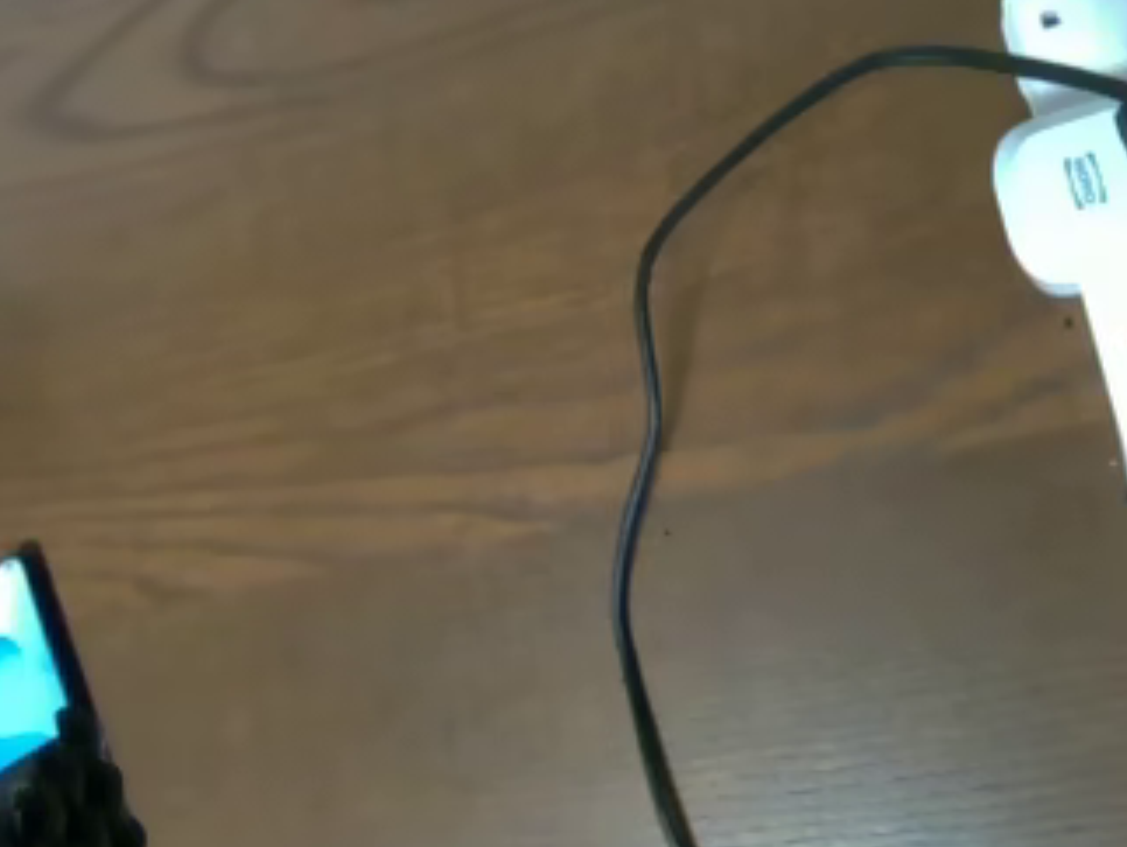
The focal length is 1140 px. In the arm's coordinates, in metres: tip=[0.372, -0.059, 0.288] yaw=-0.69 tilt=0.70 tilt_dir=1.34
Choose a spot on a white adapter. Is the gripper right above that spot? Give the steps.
White adapter: at (1097, 194)
Spot straight below the gripper: (974, 644)
Gap right in the image ≈ 0.044 m
Gap up in the image ≈ 0.126 m
Image right, in the arm's axes = (cos(yaw), sin(yaw)) = (cos(-0.69), sin(-0.69)) = (0.771, -0.637)
Image up, in the arm's axes = (-sin(yaw), cos(yaw)) = (0.637, 0.771)
Move = gap right × image right + gap up × image up = 0.044 × (0.771, -0.637) + 0.126 × (0.637, 0.771) = (0.114, 0.069) m
New position = tip + move = (0.372, -0.059) + (0.114, 0.069) = (0.486, 0.010) m
Distance to move = √(0.114² + 0.069²) = 0.133 m
Lined up (within 0.02 m)? 0.133 ≥ 0.02, so no
